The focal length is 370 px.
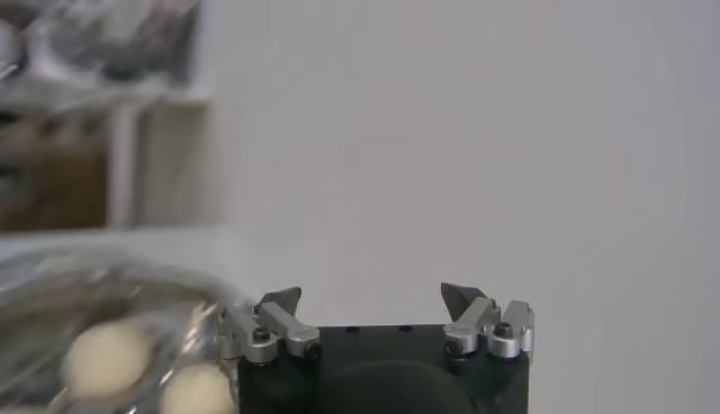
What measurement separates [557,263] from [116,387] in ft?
1.47

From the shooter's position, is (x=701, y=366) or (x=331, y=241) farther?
(x=331, y=241)

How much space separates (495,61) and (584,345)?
29.1 cm

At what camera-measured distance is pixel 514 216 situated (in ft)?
1.23

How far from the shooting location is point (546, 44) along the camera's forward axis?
1.174ft

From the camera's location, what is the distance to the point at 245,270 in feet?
1.83

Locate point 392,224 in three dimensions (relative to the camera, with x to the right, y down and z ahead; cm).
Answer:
(3.7, 1.3, 46.0)

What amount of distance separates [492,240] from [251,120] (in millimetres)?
383

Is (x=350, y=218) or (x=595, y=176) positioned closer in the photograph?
(x=595, y=176)

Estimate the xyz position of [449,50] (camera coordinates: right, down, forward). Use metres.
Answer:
(0.098, -0.184, 0.415)

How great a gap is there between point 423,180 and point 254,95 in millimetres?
292

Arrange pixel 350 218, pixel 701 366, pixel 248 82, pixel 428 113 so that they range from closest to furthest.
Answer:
pixel 701 366, pixel 428 113, pixel 350 218, pixel 248 82

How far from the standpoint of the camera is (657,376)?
31.6cm

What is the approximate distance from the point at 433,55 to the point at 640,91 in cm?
20.7

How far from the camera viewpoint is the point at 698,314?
30.5 centimetres

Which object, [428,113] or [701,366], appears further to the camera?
[428,113]

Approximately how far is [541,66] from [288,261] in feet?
1.29

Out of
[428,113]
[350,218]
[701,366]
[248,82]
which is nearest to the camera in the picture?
[701,366]

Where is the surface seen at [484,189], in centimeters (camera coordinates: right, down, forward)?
(13.0, -2.6, 39.5)

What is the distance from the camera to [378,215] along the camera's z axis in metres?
0.47

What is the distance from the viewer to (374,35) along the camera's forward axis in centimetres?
46.5

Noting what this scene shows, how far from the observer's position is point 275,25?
53.1 centimetres

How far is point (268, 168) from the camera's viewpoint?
54.5 cm
